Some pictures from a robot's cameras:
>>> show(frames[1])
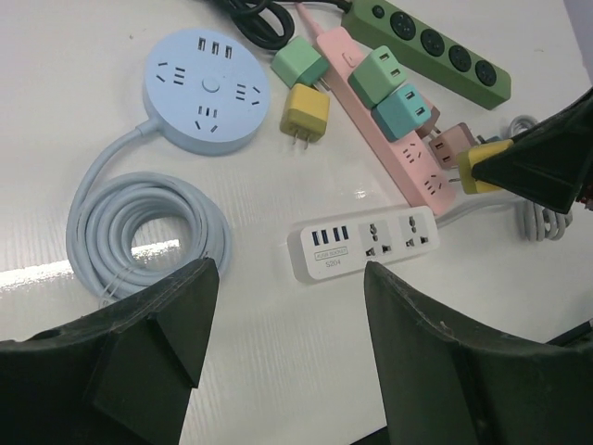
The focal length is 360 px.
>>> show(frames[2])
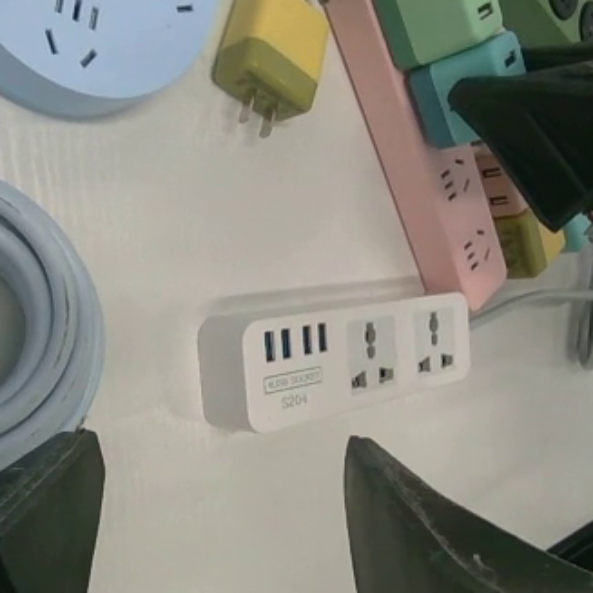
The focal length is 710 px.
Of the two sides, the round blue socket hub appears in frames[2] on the left.
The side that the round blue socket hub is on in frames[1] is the left.
